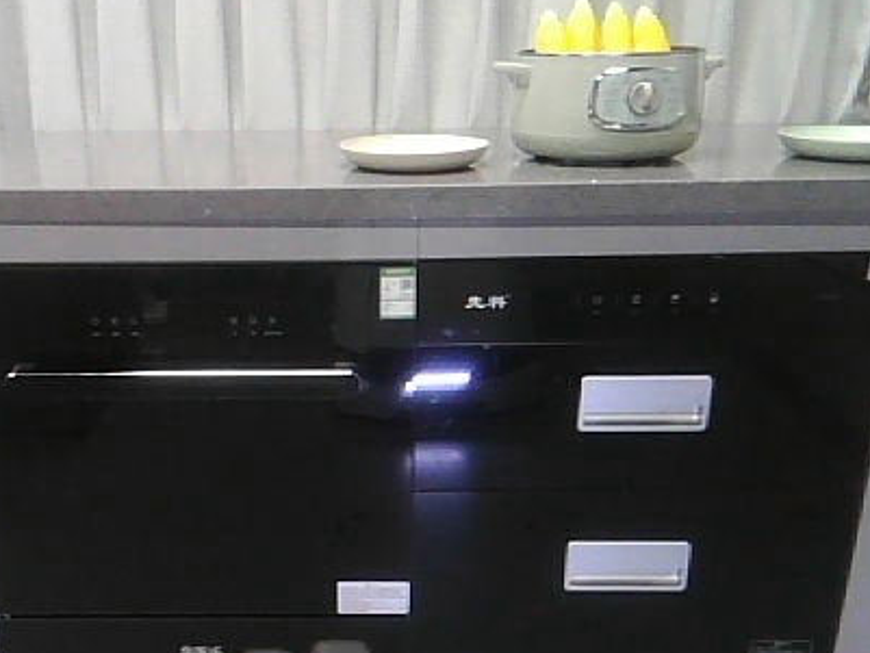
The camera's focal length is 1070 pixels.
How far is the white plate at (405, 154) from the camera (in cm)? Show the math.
Actual span ~ 17.0 cm
Opposite edges: (346, 154), (482, 154)
Apparent span = 482 - 346 = 136 px
Depth = focal length * actual span / apparent span = 1070 * 17.0 / 136 = 133.8 cm
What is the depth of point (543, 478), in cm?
140.6
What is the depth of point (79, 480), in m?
1.417
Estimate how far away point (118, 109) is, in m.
1.851
